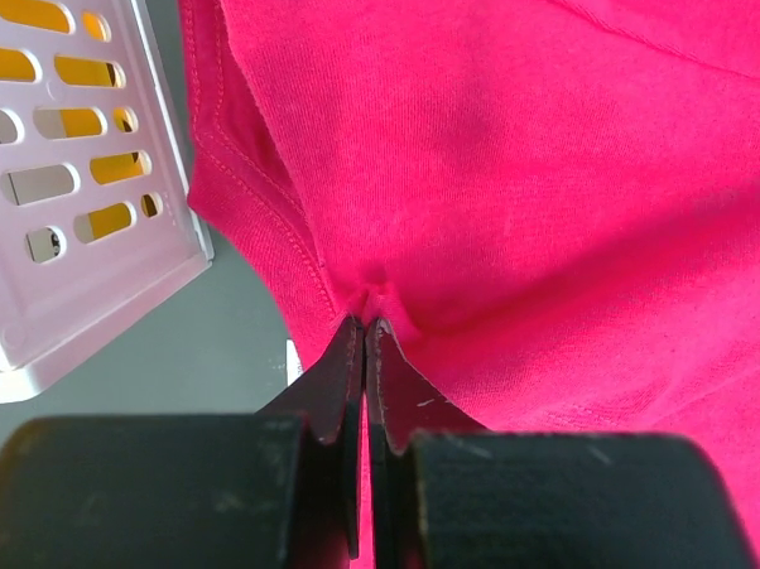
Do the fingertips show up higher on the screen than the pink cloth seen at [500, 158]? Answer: No.
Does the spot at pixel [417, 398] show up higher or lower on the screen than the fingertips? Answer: Lower.
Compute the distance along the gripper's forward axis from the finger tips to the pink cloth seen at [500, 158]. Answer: Roughly 2.9 centimeters.
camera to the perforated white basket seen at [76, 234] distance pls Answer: Roughly 11.2 centimeters.
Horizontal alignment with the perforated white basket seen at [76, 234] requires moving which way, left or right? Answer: Left.
